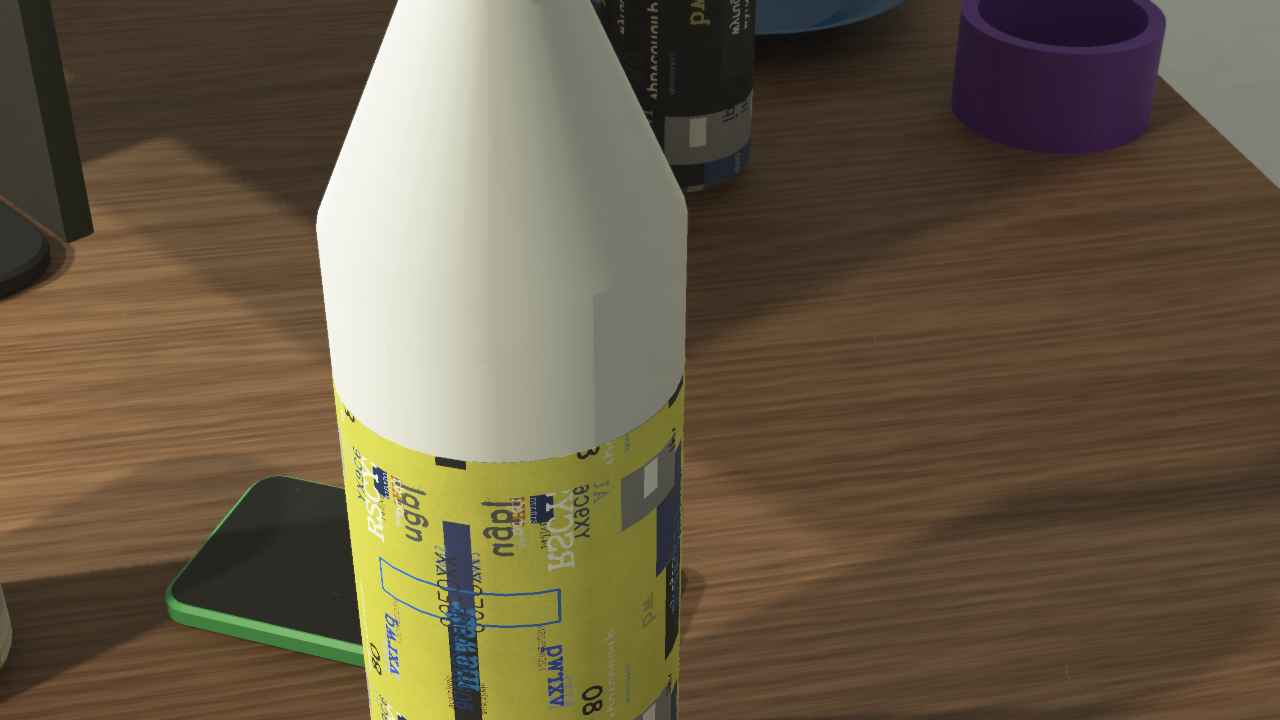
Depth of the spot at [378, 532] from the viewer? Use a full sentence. Measured from the camera, the spot at [378, 532] is 381 millimetres away.
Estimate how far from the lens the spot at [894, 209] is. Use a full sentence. The distance between the lens and the spot at [894, 209] is 754 millimetres.
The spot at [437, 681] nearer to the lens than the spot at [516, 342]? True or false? false
